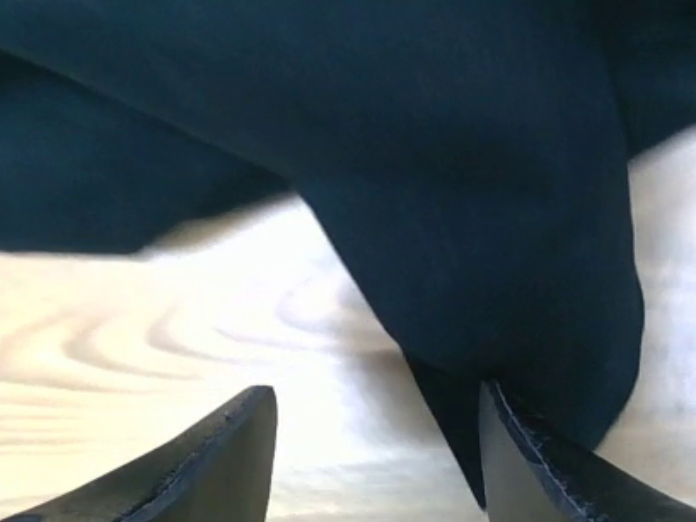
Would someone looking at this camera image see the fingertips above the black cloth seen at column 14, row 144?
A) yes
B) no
B
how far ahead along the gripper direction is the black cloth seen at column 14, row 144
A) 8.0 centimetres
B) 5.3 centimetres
B
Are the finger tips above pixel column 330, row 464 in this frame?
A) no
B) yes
B
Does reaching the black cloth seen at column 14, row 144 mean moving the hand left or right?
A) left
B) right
A
